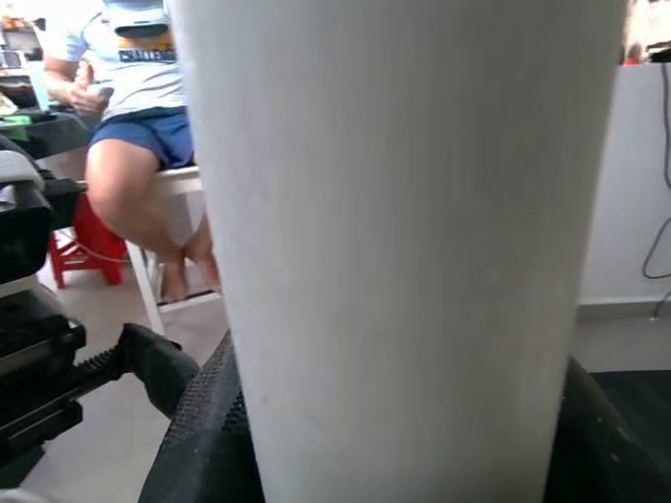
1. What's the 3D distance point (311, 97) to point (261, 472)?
about 0.05m
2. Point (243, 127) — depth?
about 0.05m
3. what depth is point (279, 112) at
about 0.05m
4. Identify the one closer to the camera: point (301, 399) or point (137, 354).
point (301, 399)
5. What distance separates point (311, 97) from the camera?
about 0.05m
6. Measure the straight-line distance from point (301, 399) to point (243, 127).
about 0.04m
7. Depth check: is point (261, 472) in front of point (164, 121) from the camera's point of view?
yep
